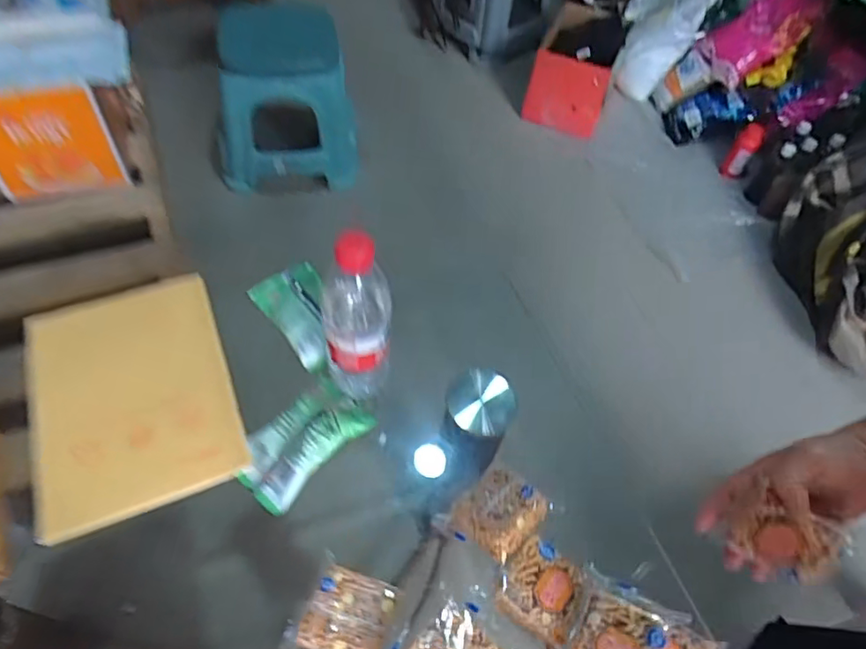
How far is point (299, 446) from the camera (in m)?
0.532
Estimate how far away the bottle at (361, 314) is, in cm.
52.9
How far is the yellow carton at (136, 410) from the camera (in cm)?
58.9
